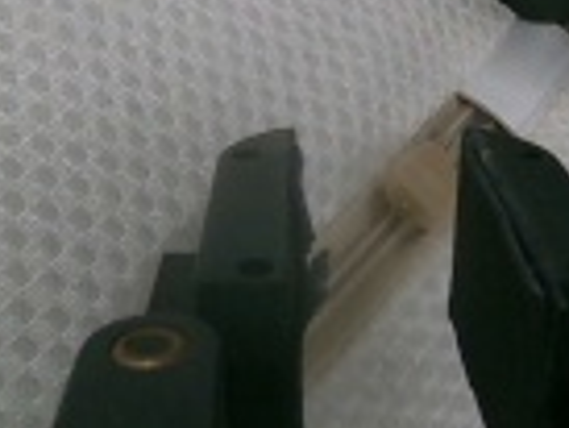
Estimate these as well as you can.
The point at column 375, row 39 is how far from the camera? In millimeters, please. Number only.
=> 149
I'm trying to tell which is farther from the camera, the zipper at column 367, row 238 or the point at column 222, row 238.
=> zipper at column 367, row 238
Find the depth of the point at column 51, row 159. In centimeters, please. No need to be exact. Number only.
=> 12
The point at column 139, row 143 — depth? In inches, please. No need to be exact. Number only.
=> 5
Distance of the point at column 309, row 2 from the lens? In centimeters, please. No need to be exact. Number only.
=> 15
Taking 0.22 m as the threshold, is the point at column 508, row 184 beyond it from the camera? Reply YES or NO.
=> NO
